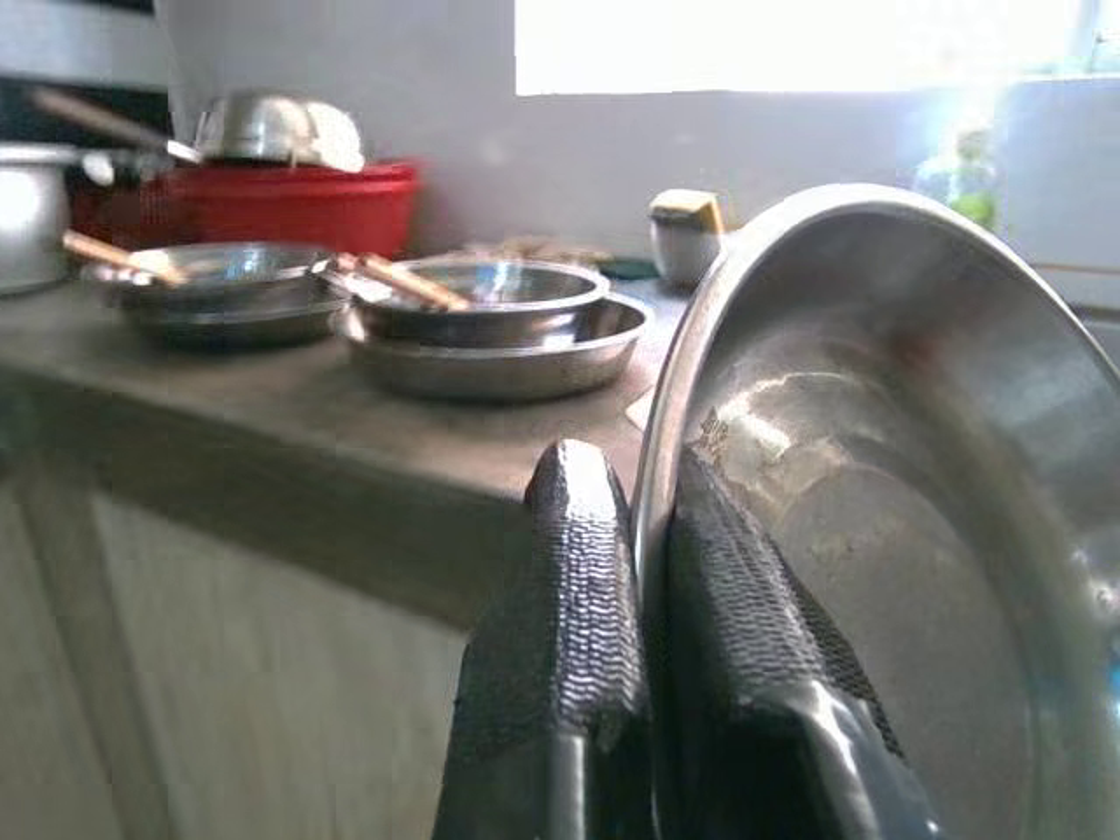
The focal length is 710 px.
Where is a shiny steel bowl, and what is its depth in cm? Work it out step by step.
Location: (270, 126)
Edge pixels: (200, 121), (359, 135)
Span in the image = √((359 - 200)² + (135 - 121)²) = 160 px
True span ≈ 15.8 cm
Depth = focal length · true span / span in the image = 710 · 15.8 / 160 = 70.1 cm
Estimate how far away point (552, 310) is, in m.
0.366
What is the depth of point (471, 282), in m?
0.469
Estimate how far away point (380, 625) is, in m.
0.371
